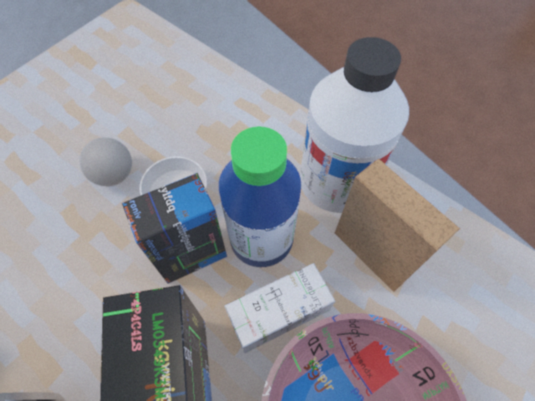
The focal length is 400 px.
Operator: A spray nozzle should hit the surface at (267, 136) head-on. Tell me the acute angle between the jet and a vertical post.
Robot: 0 degrees.
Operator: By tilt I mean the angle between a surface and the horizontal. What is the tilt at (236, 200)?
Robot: 63 degrees.
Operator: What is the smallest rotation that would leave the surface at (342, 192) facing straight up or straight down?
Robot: 90 degrees.
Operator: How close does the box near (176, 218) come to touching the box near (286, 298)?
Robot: 4.0 cm.
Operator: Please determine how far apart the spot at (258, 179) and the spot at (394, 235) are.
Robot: 9.6 cm.
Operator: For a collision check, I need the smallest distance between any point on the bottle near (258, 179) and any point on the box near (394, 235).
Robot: 3.2 cm.
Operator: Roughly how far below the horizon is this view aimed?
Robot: 62 degrees.
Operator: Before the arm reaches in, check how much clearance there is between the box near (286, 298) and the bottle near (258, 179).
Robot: 1.9 cm.
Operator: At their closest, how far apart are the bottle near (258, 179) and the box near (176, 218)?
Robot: 0.6 cm.
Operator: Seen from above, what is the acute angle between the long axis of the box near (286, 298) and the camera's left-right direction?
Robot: 26 degrees.
